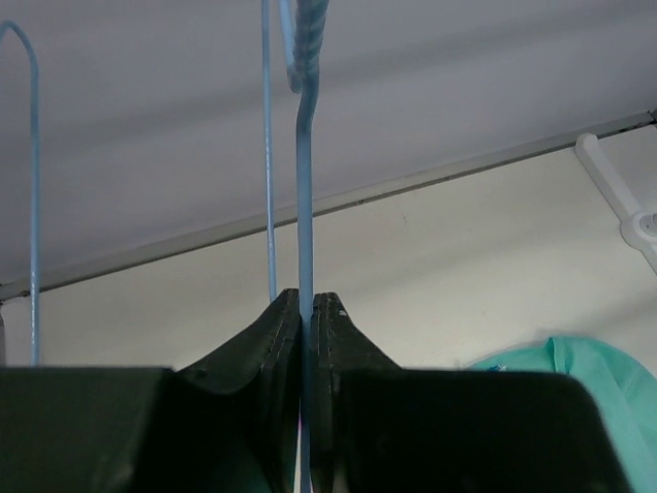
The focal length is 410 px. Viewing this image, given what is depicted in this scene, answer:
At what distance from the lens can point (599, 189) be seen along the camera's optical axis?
0.673 m

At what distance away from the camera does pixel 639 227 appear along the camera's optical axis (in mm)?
617

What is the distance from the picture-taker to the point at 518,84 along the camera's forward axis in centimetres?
55.9

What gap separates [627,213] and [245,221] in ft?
1.968

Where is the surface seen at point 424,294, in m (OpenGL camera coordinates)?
(0.136, -0.068, -0.577)

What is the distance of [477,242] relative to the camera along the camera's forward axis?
0.617 meters

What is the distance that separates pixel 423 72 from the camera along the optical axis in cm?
48.0

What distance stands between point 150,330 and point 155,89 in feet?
1.019

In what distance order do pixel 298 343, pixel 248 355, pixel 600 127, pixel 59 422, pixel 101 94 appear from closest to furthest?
pixel 59 422, pixel 248 355, pixel 298 343, pixel 101 94, pixel 600 127

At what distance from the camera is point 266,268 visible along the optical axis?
580 mm

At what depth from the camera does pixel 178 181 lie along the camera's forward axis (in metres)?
0.500

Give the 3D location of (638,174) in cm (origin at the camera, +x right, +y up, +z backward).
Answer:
(53.2, 12.4, -69.3)

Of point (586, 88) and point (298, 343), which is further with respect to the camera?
point (586, 88)

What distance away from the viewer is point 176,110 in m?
0.409

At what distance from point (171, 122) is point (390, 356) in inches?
15.28

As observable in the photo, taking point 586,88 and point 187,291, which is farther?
point 586,88

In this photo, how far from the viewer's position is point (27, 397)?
3.2 cm

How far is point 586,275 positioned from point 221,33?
1.933 feet

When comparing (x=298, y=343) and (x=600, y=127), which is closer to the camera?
(x=298, y=343)

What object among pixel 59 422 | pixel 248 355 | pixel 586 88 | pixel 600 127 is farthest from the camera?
pixel 600 127

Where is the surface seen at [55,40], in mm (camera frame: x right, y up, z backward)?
(-214, 161, -313)

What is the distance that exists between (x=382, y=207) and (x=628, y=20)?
392 mm

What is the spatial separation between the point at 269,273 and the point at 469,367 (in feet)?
0.985
